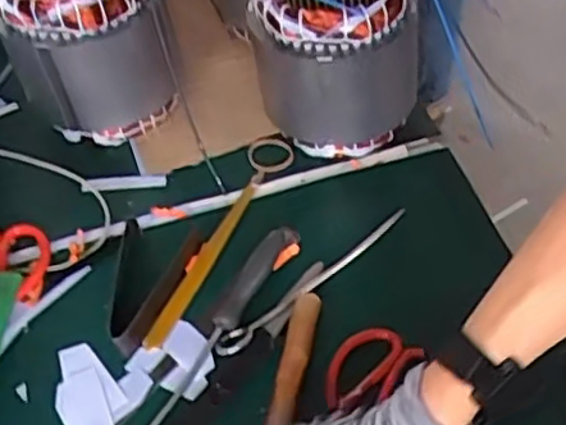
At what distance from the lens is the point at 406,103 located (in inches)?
29.84

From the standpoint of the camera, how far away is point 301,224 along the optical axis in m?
0.741

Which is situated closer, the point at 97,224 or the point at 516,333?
the point at 516,333

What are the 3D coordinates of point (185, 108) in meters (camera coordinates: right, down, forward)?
(-0.100, -0.108, 0.849)

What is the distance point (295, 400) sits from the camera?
604 mm

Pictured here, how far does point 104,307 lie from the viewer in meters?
0.696

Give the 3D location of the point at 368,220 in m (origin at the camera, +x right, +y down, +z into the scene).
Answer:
(0.081, 0.008, 0.738)

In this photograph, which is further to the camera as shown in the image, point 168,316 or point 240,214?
point 240,214

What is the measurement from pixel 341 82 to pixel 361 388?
272 mm

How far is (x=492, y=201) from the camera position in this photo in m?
1.903

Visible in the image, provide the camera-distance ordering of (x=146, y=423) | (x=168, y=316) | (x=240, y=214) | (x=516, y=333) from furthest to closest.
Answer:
1. (x=240, y=214)
2. (x=168, y=316)
3. (x=146, y=423)
4. (x=516, y=333)

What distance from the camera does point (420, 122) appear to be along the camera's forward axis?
0.789 metres

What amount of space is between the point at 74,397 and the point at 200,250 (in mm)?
168

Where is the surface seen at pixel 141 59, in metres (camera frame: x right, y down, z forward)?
(-0.130, -0.142, 0.772)

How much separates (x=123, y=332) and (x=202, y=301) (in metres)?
0.071

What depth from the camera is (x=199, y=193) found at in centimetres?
77.5

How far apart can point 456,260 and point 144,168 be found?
1.113 ft

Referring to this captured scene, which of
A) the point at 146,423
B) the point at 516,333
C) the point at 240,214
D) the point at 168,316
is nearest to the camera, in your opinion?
the point at 516,333

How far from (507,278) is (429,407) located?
0.293 ft

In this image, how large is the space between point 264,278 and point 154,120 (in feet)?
0.750

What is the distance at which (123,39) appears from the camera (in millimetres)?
740

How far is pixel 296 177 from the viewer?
0.785m
